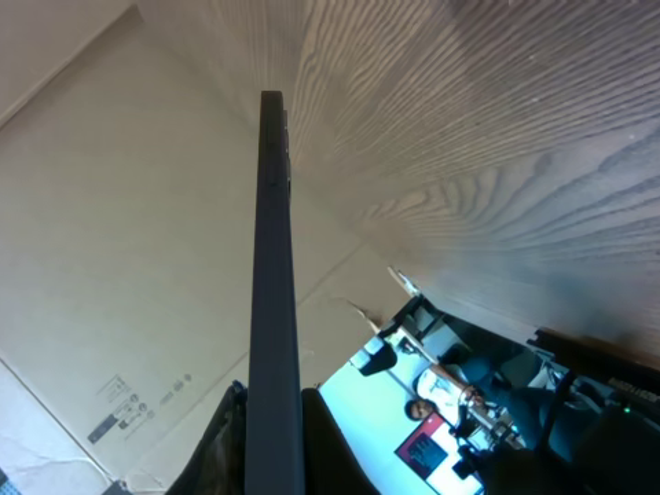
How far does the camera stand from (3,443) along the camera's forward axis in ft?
2.594

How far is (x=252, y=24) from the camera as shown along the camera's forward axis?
0.404 m

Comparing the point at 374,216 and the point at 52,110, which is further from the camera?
the point at 52,110

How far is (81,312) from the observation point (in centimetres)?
81.0

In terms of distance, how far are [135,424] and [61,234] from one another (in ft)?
1.281

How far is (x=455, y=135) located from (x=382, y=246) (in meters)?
0.483

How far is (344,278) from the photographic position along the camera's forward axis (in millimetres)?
876

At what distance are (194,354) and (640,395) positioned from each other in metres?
0.694

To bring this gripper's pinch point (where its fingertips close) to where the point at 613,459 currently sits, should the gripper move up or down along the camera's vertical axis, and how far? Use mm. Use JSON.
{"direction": "down", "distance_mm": 112}

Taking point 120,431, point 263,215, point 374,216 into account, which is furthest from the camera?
point 120,431

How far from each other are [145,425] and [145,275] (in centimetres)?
28.5

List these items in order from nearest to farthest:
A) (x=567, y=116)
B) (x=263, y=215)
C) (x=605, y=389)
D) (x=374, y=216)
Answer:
(x=263, y=215) → (x=567, y=116) → (x=605, y=389) → (x=374, y=216)

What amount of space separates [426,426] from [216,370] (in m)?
2.518

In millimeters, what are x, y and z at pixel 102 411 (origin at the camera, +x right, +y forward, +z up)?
(-433, 809, -313)

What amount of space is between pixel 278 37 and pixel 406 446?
9.883 ft

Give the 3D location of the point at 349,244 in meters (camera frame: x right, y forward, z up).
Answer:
(0.037, 0.876, 0.007)

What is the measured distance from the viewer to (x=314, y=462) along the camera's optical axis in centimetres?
6.2

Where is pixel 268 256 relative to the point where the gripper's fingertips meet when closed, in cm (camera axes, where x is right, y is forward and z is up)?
(-0.4, -0.1, 3.2)

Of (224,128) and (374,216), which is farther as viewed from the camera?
(224,128)

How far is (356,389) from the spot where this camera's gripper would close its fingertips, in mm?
3255

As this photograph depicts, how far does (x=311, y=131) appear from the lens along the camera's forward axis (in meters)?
0.535

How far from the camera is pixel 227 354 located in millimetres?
841

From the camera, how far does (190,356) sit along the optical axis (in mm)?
832

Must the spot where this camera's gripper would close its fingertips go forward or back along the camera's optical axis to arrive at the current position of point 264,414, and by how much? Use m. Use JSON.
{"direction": "back", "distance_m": 0.027}

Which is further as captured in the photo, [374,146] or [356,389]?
[356,389]

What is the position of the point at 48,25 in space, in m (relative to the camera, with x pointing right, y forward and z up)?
(-0.439, 0.651, 0.348)

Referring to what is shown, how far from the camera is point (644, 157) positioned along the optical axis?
0.646ft
